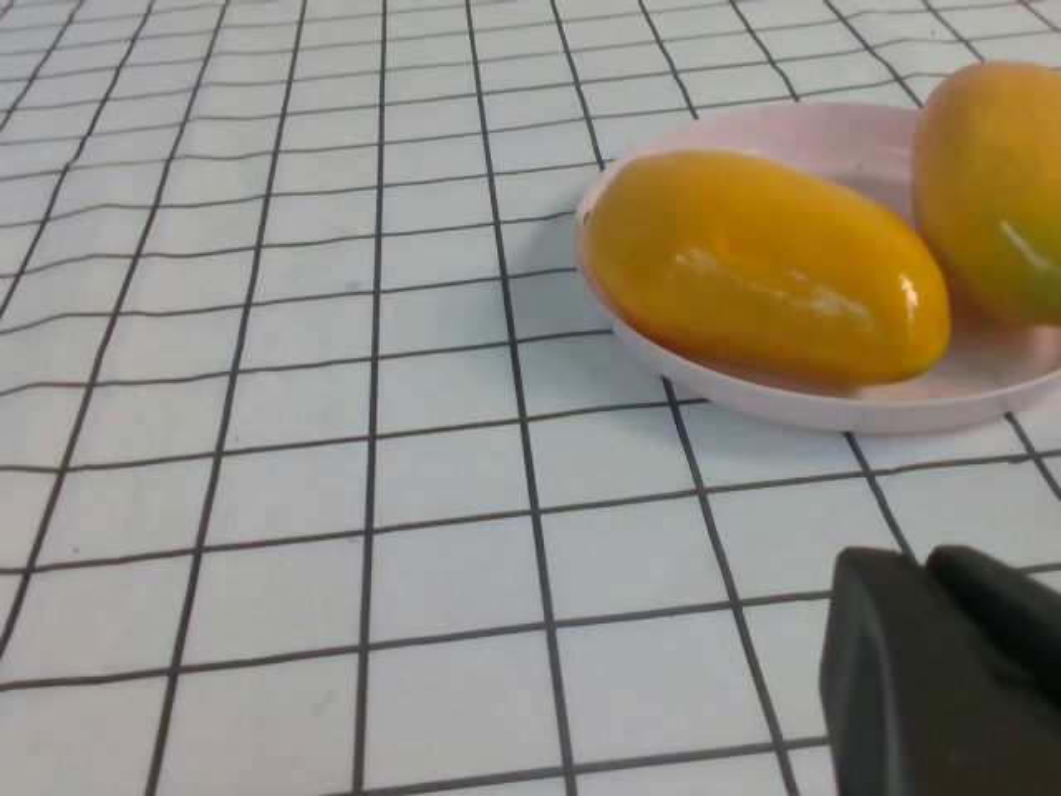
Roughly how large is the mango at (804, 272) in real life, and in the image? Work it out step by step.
True span: about 11.3 cm
Endpoints: (585, 229), (946, 301)
Span in the image = sqrt((946 - 585)^2 + (301 - 229)^2) = 368 px
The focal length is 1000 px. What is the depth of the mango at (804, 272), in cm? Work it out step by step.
Distance = focal length * true span / span in the image = 1000 * 11.3 / 368 = 30.7 cm
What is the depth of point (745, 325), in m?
0.292
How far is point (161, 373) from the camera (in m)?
0.347
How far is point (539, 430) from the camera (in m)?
0.311
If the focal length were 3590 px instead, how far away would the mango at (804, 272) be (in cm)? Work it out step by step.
Distance = focal length * true span / span in the image = 3590 * 11.3 / 368 = 110.2 cm
